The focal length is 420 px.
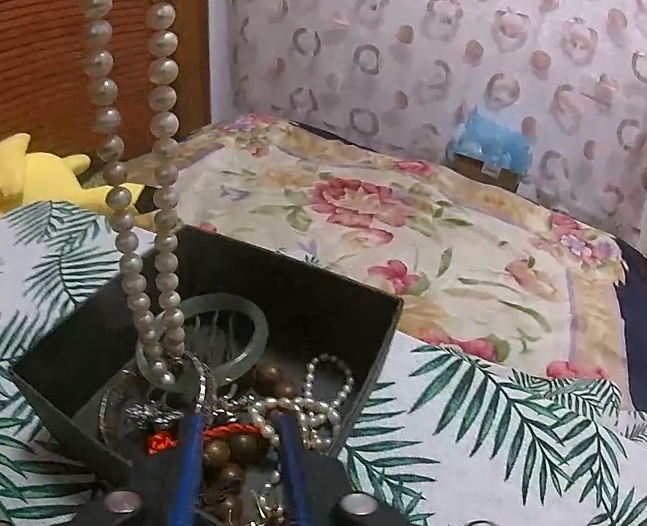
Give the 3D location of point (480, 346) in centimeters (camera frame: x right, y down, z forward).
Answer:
(26.7, 13.0, 65.4)

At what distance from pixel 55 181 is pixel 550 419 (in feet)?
2.42

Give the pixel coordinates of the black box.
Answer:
[309,278]

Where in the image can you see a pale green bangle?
(236, 304)

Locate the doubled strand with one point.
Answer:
[161,36]

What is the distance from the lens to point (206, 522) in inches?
3.98

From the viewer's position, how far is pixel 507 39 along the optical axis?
1.51 metres

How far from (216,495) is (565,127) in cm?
196.4

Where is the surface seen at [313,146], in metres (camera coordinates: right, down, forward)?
(-0.023, -0.372, 1.301)

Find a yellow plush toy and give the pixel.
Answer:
[7,190]

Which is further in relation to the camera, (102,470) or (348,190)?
(348,190)

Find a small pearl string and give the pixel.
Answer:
[309,400]

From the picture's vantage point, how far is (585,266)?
0.97 m

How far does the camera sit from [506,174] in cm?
163.3

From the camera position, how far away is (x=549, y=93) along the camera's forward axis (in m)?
1.54

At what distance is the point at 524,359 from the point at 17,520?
71.7 cm

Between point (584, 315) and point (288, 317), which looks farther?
point (584, 315)

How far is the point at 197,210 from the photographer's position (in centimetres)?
89.2

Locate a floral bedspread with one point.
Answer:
(410, 243)

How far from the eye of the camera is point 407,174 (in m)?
1.22

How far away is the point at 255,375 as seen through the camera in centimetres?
19.9

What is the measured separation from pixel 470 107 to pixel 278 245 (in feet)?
4.53
